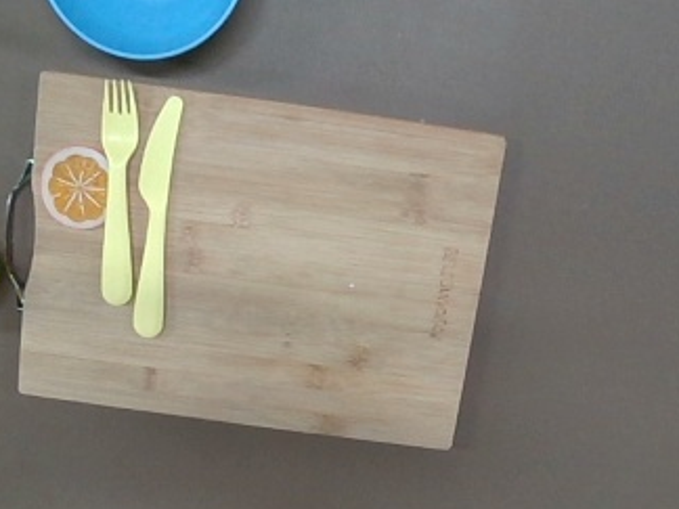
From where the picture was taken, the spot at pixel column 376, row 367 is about 0.604 m away.
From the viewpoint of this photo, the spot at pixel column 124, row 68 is 0.577 m away.
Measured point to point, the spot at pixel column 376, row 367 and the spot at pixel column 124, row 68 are 0.283 m apart.
